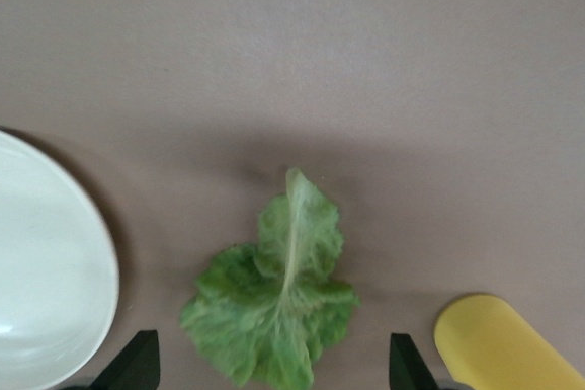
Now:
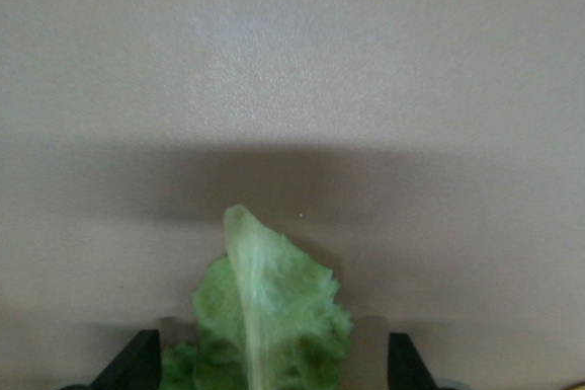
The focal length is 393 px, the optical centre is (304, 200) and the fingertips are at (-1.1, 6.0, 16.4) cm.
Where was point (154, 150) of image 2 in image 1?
[247, 132]
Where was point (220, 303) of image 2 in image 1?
[273, 220]
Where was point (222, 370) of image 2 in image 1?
[270, 257]
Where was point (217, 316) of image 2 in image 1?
[271, 227]
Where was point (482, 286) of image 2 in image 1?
[419, 230]
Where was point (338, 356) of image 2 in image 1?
[334, 256]
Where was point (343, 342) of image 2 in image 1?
[338, 250]
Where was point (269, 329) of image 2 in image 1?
[302, 234]
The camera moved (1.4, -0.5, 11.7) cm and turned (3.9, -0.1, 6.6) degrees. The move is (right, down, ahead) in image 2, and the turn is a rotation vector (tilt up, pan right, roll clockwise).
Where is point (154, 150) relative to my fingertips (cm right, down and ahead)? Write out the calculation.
Match in image 1: (247, 132)
Lens distortion: small
With the camera's turn undone = (247, 132) rotated by (-3.9, 0.1, -6.6) degrees = (242, 166)
Shift in x = 242 − 154 = 88 px
Pixels from centre = 242 − 304 = -62 px
Depth = (focal length × move right − pixels from centre × move ahead) / shift = (393 × 1.4 − (-62) × 11.7) / 88 = (550.2 − (-725.4)) / 88 = 1275.6 / 88 = 14.5 cm
Right of the camera = (x − centre x) × depth / focal length = (154 − 304) × 14.5 / 393 = -5.5 cm
Down from the camera = (y − centre y) × depth / focal length = (150 − 200) × 14.5 / 393 = -1.8 cm
From the fingertips = (right, down, depth) − fingertips = (-5.5, -1.8, 14.5) − (-1.1, 6.0, 16.4) = (-4.4, -7.8, -1.9) cm
Would the fingertips close on that exact spot? no
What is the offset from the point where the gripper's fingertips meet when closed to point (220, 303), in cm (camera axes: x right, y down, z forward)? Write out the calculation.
Match in image 1: (273, 220)
Lens distortion: small
With the camera's turn undone = (273, 220) rotated by (-3.9, 0.1, -6.6) degrees = (278, 250)
Shift in x = 278 − 220 = 58 px
Pixels from centre = 278 − 304 = -26 px
Depth = (focal length × move right − pixels from centre × move ahead) / shift = (393 × 1.4 − (-26) × 11.7) / 58 = (550.2 − (-304.2)) / 58 = 854.4 / 58 = 14.7 cm
Right of the camera = (x − centre x) × depth / focal length = (220 − 304) × 14.7 / 393 = -3.1 cm
Down from the camera = (y − centre y) × depth / focal length = (303 − 200) × 14.7 / 393 = 3.9 cm
From the fingertips = (right, down, depth) − fingertips = (-3.1, 3.9, 14.7) − (-1.1, 6.0, 16.4) = (-2.0, -2.1, -1.7) cm
Would the fingertips close on that exact spot? no
